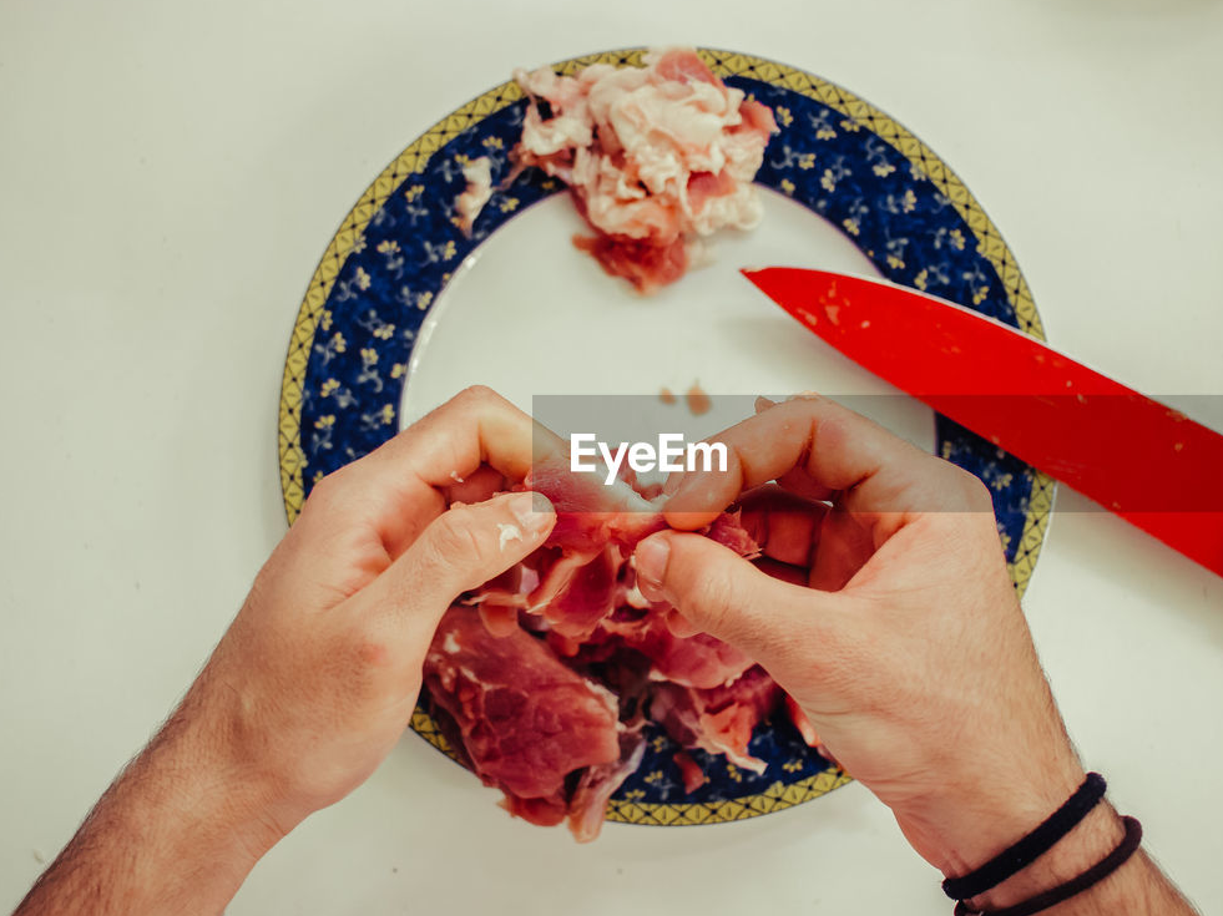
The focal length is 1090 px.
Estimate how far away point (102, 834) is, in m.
0.310
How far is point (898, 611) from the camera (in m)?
0.295
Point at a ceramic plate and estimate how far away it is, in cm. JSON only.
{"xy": [630, 343], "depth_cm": 40.9}
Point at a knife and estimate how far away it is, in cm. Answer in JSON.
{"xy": [1143, 479], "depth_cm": 39.7}
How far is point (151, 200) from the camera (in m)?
0.424
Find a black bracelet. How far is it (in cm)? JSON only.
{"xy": [1057, 889], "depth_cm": 31.5}
